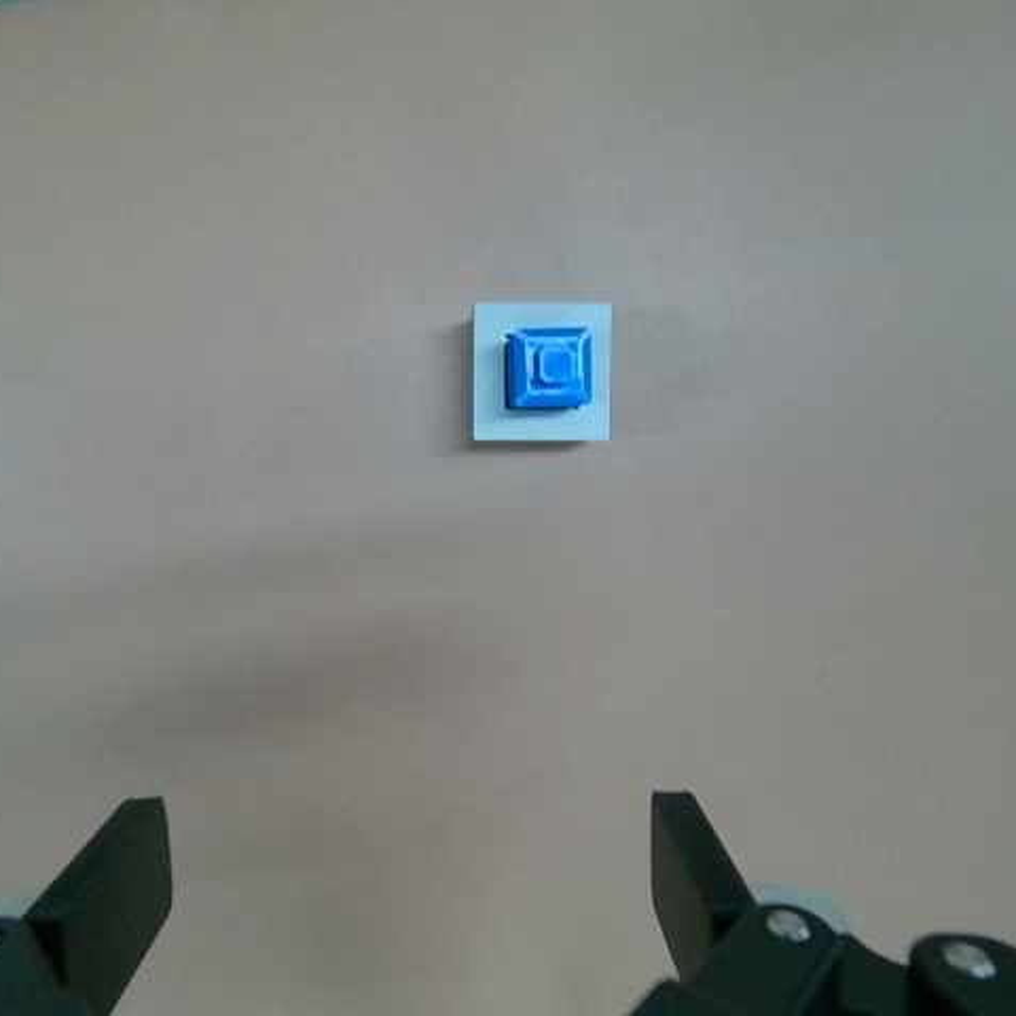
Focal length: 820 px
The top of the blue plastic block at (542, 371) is 4.1 inches above the work surface.
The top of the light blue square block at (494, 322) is 3.0 inches above the work surface.
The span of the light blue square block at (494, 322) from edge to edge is 3.5 inches.
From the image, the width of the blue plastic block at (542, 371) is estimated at 3.5 inches.
